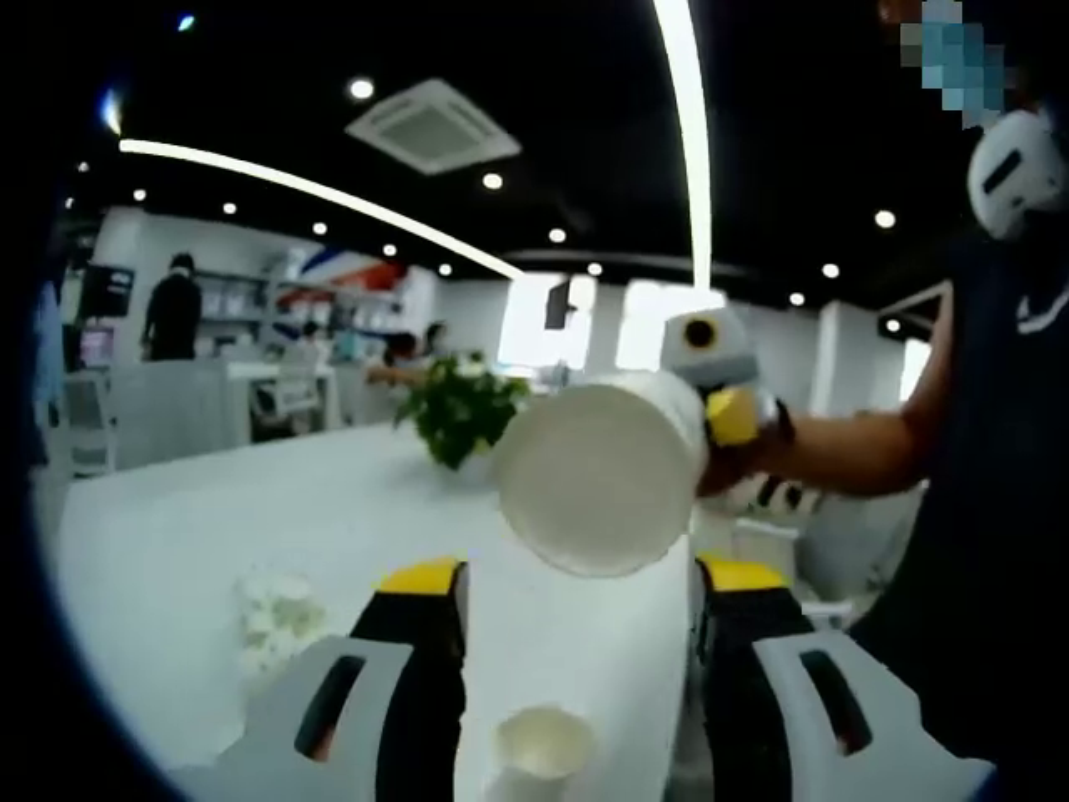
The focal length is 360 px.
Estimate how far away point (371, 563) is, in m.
0.470
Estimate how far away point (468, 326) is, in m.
6.280
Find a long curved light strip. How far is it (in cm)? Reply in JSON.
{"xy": [440, 241], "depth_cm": 425.2}
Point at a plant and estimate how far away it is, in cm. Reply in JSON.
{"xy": [461, 408], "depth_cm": 76.2}
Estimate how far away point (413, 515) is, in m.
0.662
